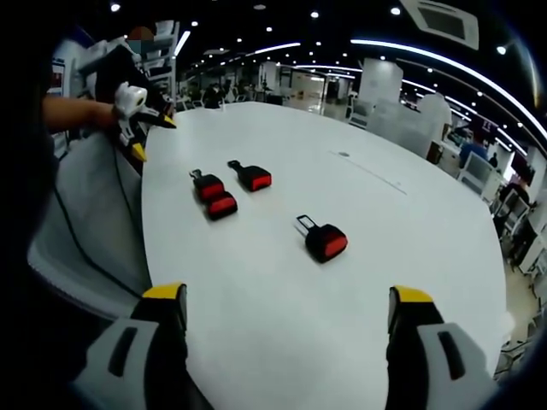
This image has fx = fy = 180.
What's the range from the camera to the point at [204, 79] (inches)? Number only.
160.8

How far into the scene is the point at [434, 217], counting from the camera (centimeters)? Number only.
34.7

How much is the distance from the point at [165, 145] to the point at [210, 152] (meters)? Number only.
0.255

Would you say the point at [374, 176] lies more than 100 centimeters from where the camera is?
no

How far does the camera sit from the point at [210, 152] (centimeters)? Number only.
51.7

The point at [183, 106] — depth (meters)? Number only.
3.553

